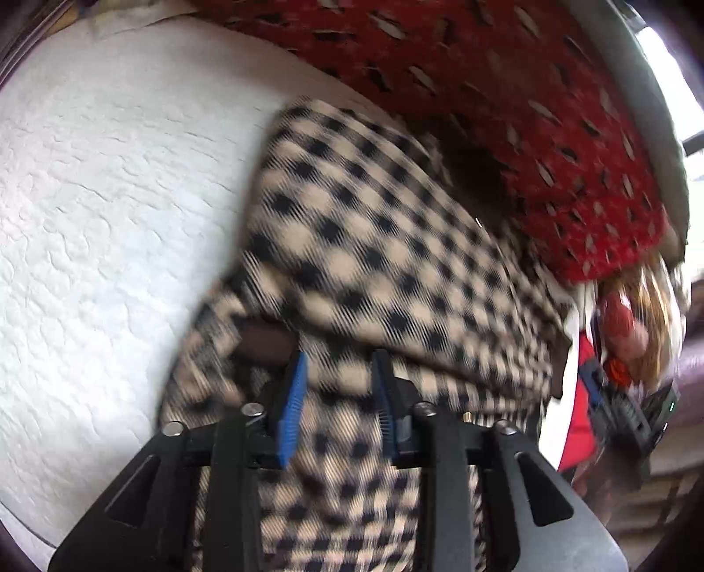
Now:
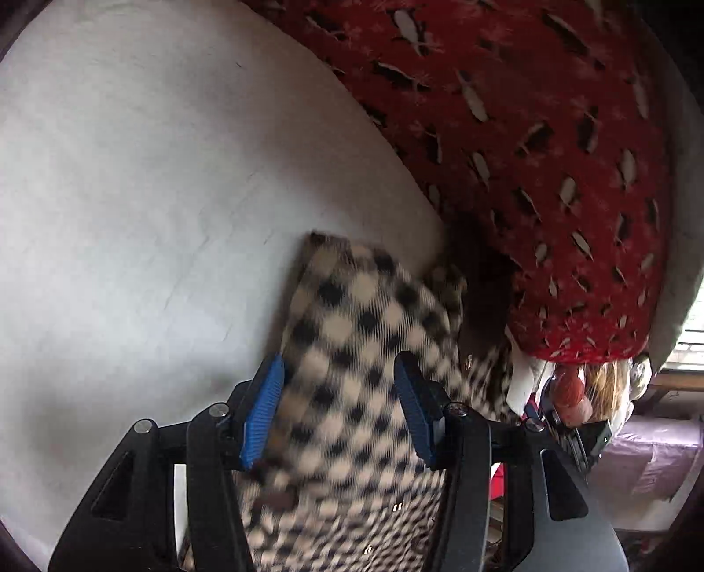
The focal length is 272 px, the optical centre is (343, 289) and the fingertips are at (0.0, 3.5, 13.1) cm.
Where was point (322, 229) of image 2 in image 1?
[287, 108]
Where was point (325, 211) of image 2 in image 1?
[286, 100]
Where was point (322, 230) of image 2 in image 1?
[286, 109]
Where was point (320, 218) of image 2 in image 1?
[282, 106]
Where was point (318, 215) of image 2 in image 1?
[280, 104]
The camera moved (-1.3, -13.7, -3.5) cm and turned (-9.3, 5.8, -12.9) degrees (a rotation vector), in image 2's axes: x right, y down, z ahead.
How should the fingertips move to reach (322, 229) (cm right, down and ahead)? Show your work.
Same point in image 1: (287, 108)
Lens distortion: too large to triangulate
Estimated depth: about 16.8 cm
Right of the camera = (x - centre x) * depth / focal length = (322 - 343) * 16.8 / 272 = -1.3 cm
Down from the camera = (y - centre y) * depth / focal length = (229 - 289) * 16.8 / 272 = -3.7 cm
From the fingertips = (right, down, depth) - fingertips = (-1.3, -3.7, 16.8) - (0.0, 3.5, 13.1) = (-1.3, -7.2, 3.7) cm
Between the fingers? no
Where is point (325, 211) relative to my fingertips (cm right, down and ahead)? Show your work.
Same point in image 1: (286, 100)
Lens distortion: too large to triangulate
Estimated depth: about 16.9 cm
Right of the camera: about -1.2 cm
Down from the camera: about -5.0 cm
From the fingertips = (right, down, depth) - fingertips = (-1.2, -5.0, 16.9) - (0.0, 3.5, 13.1) = (-1.2, -8.5, 3.8) cm
Between the fingers? no
